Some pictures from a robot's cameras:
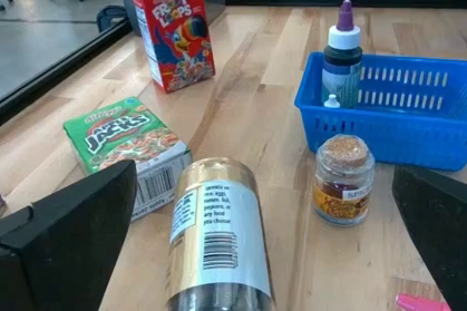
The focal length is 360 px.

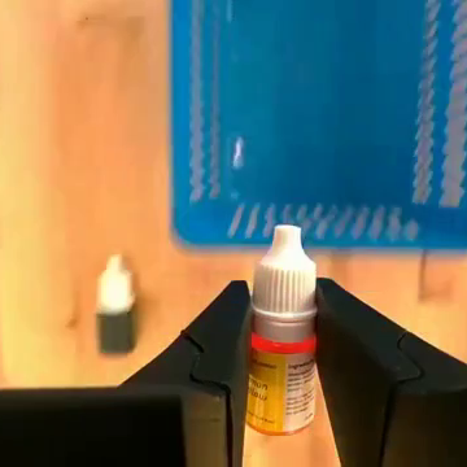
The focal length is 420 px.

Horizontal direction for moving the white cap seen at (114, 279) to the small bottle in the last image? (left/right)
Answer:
right
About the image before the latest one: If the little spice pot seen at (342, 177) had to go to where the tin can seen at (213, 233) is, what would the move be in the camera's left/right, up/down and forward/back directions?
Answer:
left: 9.6 cm, down: 2.4 cm, back: 5.6 cm
